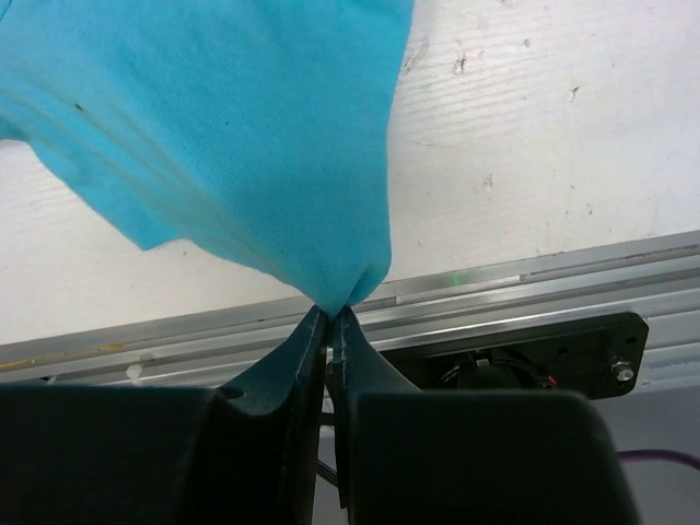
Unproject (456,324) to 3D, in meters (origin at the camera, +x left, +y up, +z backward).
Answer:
(-0.066, -0.034, -0.265)

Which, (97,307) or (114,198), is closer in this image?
(114,198)

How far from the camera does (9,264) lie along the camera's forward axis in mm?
230

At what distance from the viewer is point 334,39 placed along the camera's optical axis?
16.3cm

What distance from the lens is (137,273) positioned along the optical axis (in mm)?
234

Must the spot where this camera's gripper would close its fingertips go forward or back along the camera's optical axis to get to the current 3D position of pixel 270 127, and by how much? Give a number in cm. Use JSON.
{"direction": "forward", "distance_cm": 3.0}

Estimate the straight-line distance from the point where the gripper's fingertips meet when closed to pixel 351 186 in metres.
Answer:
0.070

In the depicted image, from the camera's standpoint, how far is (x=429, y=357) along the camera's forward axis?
0.270 meters

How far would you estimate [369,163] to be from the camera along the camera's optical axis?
0.626 ft

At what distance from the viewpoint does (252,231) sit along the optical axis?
19.4 cm

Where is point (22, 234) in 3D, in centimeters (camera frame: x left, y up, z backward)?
(17.0, 1.8, -21.9)

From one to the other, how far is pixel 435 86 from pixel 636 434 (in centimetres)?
31.4

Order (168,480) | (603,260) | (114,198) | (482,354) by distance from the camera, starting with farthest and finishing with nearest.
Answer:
(482,354) > (603,260) > (114,198) > (168,480)

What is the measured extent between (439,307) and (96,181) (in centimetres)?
19.2

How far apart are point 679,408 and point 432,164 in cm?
27.4

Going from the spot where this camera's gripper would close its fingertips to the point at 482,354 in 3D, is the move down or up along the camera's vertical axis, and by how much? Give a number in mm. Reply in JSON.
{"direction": "down", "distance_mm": 35}

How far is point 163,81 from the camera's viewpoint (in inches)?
6.64

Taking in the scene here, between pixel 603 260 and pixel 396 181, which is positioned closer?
pixel 396 181

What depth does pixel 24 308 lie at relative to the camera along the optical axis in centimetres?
24.8

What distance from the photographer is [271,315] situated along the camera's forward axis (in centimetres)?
25.6

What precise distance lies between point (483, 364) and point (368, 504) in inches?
9.49

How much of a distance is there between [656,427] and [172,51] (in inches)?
15.68

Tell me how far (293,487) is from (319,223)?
0.455 feet

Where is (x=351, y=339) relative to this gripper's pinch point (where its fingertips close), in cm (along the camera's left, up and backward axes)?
(-0.7, -0.2, 3.7)

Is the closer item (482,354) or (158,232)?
(158,232)

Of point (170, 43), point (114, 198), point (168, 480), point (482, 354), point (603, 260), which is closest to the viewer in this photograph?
point (168, 480)

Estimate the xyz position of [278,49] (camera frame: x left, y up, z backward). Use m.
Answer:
(0.028, 0.085, -0.165)
